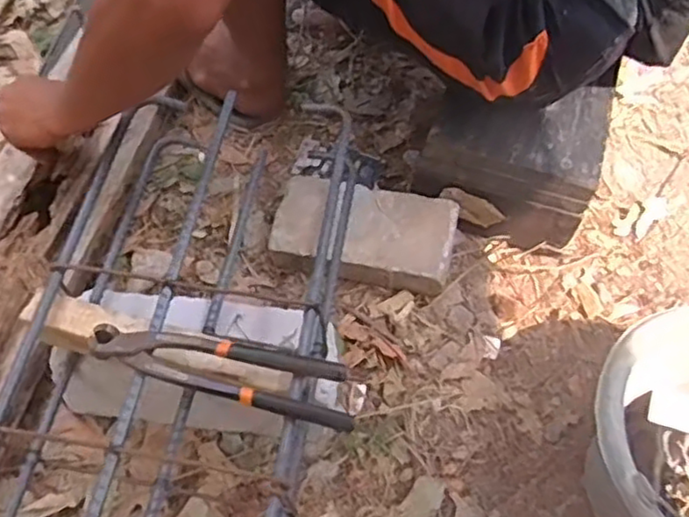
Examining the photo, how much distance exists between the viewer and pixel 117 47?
1.658 feet

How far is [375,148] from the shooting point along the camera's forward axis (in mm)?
897

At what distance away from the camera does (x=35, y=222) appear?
2.510 ft

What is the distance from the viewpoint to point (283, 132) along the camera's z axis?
2.953 feet

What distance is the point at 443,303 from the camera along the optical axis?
78.0 centimetres

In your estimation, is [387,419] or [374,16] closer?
[374,16]

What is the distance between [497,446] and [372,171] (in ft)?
1.215

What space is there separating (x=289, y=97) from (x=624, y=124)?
46.0 centimetres

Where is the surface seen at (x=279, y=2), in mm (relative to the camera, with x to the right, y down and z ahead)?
(-73, -287, 762)

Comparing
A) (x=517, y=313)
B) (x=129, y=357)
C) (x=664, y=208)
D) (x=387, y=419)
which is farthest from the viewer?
(x=664, y=208)

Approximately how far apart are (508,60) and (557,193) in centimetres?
18.1

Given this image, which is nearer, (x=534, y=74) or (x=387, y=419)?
(x=534, y=74)

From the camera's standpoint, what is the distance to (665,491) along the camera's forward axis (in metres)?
0.616

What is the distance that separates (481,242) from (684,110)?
38.7 centimetres

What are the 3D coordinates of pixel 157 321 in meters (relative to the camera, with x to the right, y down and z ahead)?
(-0.155, 0.052, 0.564)

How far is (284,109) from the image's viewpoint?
0.907 m

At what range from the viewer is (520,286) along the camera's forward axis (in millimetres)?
806

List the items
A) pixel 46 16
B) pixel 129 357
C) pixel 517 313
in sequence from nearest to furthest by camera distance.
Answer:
pixel 129 357
pixel 517 313
pixel 46 16

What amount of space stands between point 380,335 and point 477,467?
0.171m

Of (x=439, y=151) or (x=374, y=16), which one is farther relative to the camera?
(x=439, y=151)

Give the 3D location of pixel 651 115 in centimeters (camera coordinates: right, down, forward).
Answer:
(42.9, -20.0, 95.1)

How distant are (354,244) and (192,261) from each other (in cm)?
19.5

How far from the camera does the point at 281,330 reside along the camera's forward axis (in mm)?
662
